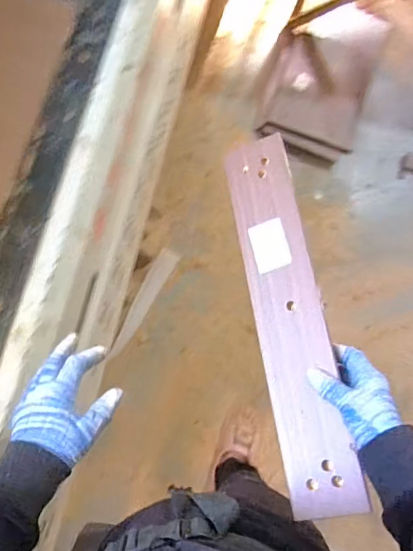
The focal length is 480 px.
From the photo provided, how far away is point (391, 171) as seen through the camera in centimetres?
168.0

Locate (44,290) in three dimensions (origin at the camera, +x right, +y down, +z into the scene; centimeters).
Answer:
(-22.0, 2.1, 64.8)

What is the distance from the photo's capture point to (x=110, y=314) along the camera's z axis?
1.098m

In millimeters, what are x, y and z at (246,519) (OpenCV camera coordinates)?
(38, 233, 448)

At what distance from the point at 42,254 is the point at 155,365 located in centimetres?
79.8

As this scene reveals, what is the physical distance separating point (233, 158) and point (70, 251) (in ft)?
0.853

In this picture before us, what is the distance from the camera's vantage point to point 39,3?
2.546 ft

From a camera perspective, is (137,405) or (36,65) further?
(137,405)

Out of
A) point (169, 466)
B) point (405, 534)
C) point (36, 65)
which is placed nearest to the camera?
point (405, 534)

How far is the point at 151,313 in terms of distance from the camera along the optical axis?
1.434m

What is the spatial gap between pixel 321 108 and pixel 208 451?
1.149 m

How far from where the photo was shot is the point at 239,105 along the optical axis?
1.734m

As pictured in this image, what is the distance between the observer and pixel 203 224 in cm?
161.0

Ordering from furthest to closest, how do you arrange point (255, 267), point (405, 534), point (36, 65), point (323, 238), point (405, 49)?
1. point (405, 49)
2. point (323, 238)
3. point (36, 65)
4. point (255, 267)
5. point (405, 534)

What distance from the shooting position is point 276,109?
163.0 cm

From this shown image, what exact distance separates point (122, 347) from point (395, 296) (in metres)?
0.856

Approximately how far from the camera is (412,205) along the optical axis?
5.421ft

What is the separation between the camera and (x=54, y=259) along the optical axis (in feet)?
2.173

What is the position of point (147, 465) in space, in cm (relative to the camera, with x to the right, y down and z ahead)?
(-16.6, 53.3, 131.5)

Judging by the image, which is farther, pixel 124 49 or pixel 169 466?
pixel 169 466

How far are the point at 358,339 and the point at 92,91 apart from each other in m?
1.114

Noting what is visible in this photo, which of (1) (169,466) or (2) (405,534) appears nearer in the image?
(2) (405,534)

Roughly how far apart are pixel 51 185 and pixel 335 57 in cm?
136.8
